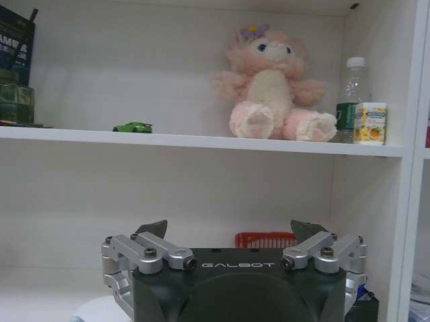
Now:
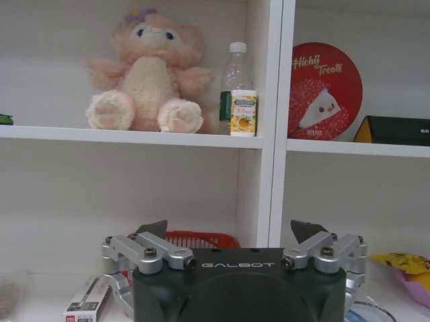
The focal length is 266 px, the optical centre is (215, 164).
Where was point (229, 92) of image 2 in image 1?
[352, 103]
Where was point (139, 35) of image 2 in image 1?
[261, 50]
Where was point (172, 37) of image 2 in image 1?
[290, 52]
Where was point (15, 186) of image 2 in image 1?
[125, 189]
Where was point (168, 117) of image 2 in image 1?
[308, 127]
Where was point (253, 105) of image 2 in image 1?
[384, 116]
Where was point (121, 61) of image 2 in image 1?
[239, 73]
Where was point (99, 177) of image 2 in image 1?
[204, 181]
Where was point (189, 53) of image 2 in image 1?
[302, 66]
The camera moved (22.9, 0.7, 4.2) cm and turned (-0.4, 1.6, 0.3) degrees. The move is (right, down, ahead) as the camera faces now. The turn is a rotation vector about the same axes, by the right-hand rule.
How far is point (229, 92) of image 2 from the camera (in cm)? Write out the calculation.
In image 1: (352, 103)
Lens distortion: small
Corrected for the turn = (352, 103) rotated by (0.4, -1.6, -0.3) degrees = (343, 101)
Parallax in x = 343 − 229 = 114 px
Pixels from centre = 343 − 215 = 128 px
Depth = (focal length × move right − pixels from centre × move ahead) ÷ parallax = (266 × 22.9 − 128 × 4.2) ÷ 114 = (6091.4 − 537.6) ÷ 114 = 5553.8 ÷ 114 = 48.7 cm
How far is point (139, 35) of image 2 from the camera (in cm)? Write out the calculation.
In image 1: (261, 50)
Lens distortion: small
Corrected for the turn = (261, 50) rotated by (0.4, -1.6, -0.3) degrees = (253, 48)
Parallax in x = 253 − 139 = 114 px
Pixels from centre = 253 − 215 = 38 px
Depth = (focal length × move right − pixels from centre × move ahead) ÷ parallax = (266 × 22.9 − 38 × 4.2) ÷ 114 = (6091.4 − 159.6) ÷ 114 = 5931.8 ÷ 114 = 52.0 cm
